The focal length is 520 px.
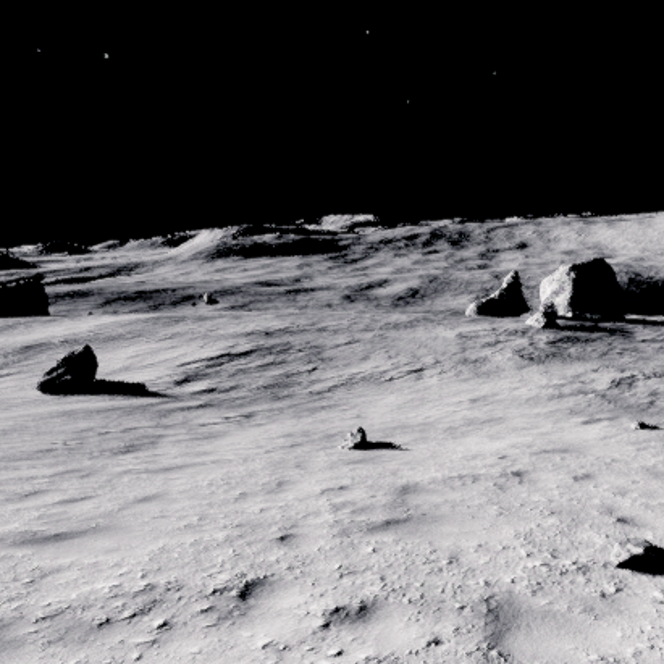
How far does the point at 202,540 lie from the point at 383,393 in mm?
15669

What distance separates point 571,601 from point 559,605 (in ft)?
0.41

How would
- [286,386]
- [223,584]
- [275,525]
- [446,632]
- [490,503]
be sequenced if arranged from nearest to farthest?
[446,632]
[223,584]
[275,525]
[490,503]
[286,386]

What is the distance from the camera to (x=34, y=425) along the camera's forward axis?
1760 cm

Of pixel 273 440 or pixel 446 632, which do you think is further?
pixel 273 440

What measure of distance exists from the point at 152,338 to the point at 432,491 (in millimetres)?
39103

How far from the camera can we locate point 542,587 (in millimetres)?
4795

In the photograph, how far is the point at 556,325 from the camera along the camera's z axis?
41.1 m

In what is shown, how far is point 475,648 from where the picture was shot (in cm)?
383

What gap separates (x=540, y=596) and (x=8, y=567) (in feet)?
17.2

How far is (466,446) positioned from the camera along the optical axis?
1225 centimetres

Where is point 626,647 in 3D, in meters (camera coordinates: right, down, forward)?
(2.02, 2.15, 3.77)

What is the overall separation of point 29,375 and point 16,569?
103ft

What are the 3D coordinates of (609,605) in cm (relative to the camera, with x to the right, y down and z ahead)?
(225, 219, 441)

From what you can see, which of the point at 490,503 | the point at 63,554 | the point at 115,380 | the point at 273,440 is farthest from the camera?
the point at 115,380

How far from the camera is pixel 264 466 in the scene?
10821 millimetres

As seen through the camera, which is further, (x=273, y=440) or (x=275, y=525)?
(x=273, y=440)

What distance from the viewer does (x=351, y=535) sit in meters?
6.43

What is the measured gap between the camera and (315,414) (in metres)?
18.2

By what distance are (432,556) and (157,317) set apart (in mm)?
61069

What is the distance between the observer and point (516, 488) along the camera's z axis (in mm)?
8437

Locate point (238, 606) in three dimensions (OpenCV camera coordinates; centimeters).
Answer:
(-79, 230, 464)

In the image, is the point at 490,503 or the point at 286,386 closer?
the point at 490,503
